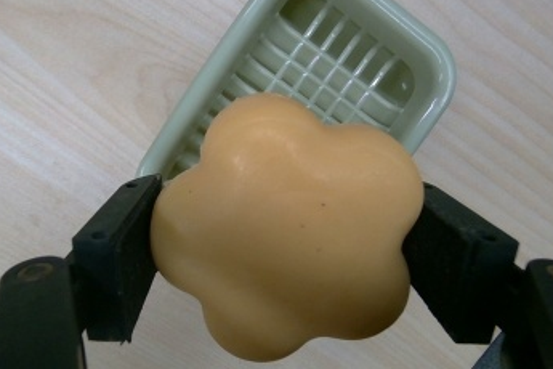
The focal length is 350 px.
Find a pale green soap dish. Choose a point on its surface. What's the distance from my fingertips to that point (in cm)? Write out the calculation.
Where the fingertips would meet: at (270, 196), depth ≈ 11.2 cm
Pale green soap dish: at (322, 44), depth ≈ 14.9 cm
Forward = object depth - fingertip depth = 14.9 - 11.2 = 3.7 cm
Right of the fingertips ≈ 2.5 cm
Down from the fingertips ≈ -6.3 cm
Distance = √(forward² + right² + down²) = √(3.7² + 2.5² + (-6.3)²) = 7.7 cm
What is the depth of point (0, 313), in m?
0.055
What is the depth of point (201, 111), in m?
0.131
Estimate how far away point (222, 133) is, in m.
0.075
